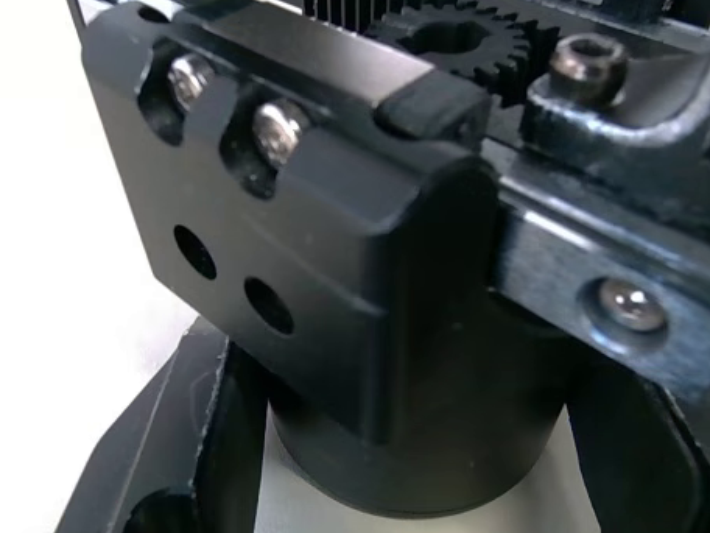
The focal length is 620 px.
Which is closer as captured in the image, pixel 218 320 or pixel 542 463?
pixel 218 320

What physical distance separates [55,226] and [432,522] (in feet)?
0.293

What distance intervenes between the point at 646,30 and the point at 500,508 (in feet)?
0.213

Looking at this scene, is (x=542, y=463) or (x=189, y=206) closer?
(x=189, y=206)

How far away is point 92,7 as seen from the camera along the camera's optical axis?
61 millimetres

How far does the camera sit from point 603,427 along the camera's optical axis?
0.072 m

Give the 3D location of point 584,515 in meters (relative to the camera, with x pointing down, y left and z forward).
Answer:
(0.036, -0.033, 0.086)

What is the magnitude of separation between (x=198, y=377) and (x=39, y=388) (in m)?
0.045

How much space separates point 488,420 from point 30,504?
6.6 centimetres

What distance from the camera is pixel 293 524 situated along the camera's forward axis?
0.275 ft

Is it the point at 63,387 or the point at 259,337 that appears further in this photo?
the point at 63,387

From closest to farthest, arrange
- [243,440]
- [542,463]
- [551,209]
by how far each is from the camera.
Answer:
[551,209]
[243,440]
[542,463]

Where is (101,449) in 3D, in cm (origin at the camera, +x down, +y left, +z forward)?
(1.8, 2.5, 6.0)

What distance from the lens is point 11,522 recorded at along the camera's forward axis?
84 mm

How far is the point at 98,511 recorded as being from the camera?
0.055m

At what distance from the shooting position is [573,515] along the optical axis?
0.086 metres

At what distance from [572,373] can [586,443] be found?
1.0cm

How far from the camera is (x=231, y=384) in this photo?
6.6cm

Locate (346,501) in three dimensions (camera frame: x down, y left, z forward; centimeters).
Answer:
(3.2, 0.1, 8.4)

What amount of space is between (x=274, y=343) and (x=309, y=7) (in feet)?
0.131

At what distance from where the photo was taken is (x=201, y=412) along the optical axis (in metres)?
0.062

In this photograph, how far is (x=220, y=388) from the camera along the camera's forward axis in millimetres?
65

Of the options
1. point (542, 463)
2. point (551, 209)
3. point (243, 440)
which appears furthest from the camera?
point (542, 463)
